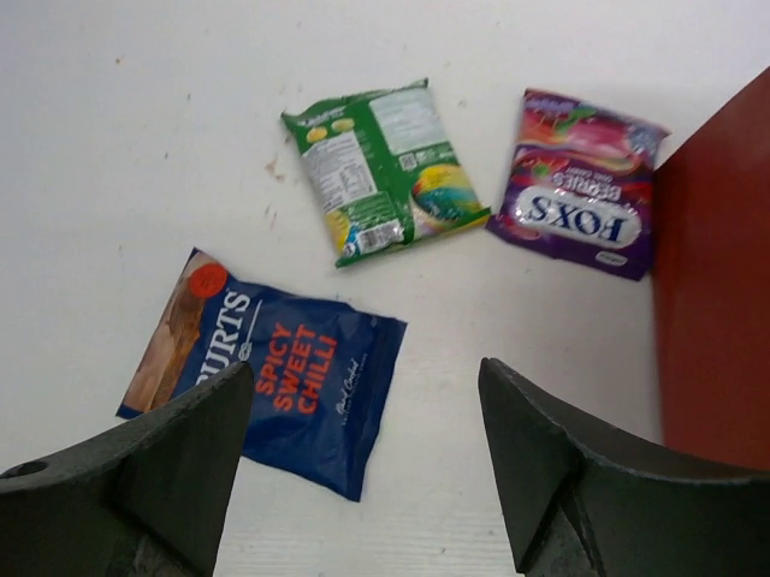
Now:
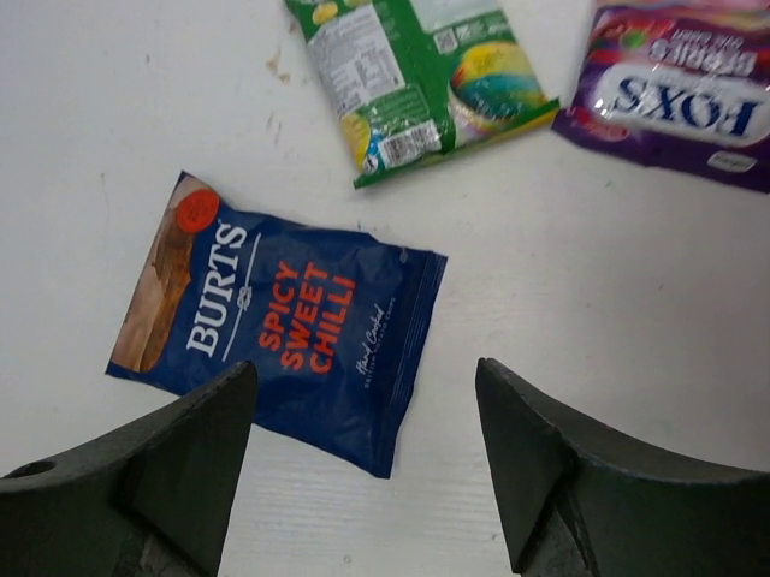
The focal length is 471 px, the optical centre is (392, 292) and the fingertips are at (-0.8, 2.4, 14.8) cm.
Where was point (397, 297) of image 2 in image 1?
[368, 353]
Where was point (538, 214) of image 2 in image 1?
[476, 292]
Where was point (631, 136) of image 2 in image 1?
[541, 237]
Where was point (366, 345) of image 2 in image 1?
[344, 391]
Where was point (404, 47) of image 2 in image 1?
[377, 164]
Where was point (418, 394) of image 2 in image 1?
[382, 433]
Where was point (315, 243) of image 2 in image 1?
[306, 309]
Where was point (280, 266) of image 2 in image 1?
[277, 326]
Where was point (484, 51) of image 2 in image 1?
[436, 170]
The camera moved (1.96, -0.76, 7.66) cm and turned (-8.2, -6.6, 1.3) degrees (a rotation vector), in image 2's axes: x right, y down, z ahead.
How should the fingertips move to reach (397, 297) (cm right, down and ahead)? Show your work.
Same point in image 1: (368, 353)
Lens distortion: small
Without the rotation = (368, 353) rotated by (8.2, 6.6, -1.3) degrees = (423, 285)
Parallax in x = 423 - 397 = 26 px
Pixels from centre = 423 - 392 = 31 px
Depth = (focal length · move right - pixels from centre · move ahead) / parallax = (471 · 1.96 - 31 · 7.66) / 26 = (923.16 - 237.46) / 26 = 685.7 / 26 = 26.4 cm
Right of the camera = (x - centre x) · depth / focal length = (397 - 392) · 26.4 / 471 = 0.3 cm
Down from the camera = (y - centre y) · depth / focal length = (297 - 292) · 26.4 / 471 = 0.3 cm
From the fingertips = (right, down, depth) - fingertips = (0.3, 0.3, 26.4) - (-0.8, 2.4, 14.8) = (1.1, -2.1, 11.6) cm
Between the fingers? no
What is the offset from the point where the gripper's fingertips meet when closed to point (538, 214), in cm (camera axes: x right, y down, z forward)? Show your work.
Same point in image 1: (476, 292)
Lens distortion: small
Without the rotation = (476, 292) rotated by (8.2, 6.6, -1.3) degrees = (534, 220)
Parallax in y = 220 - 214 = 6 px, too small to triangulate
Estimated depth ≈ 29.0 cm
Right of the camera = (x - centre x) · depth / focal length = (538 - 392) · 29.0 / 471 = 9.0 cm
Down from the camera = (y - centre y) · depth / focal length = (214 - 292) · 29.0 / 471 = -4.8 cm
From the fingertips = (right, down, depth) - fingertips = (9.0, -4.8, 29.0) - (-0.8, 2.4, 14.8) = (9.8, -7.2, 14.2) cm
Between the fingers? no
